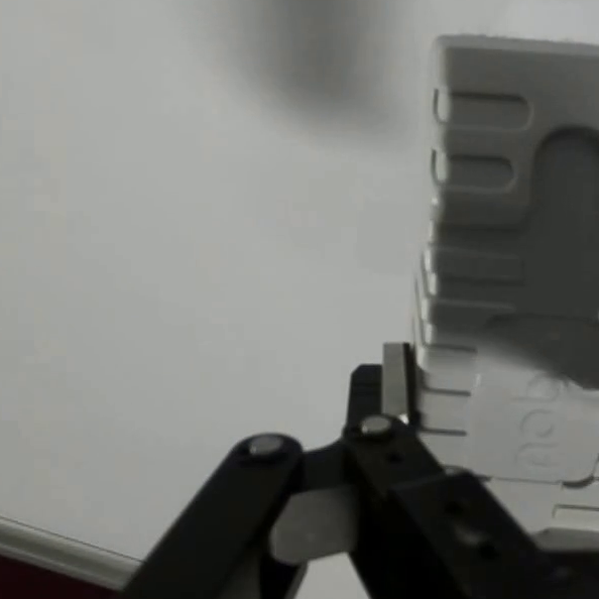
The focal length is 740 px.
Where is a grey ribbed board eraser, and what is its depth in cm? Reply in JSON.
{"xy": [578, 149], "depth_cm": 13.6}
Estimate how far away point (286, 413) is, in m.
0.442
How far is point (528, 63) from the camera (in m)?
0.131
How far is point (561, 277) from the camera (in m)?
0.143
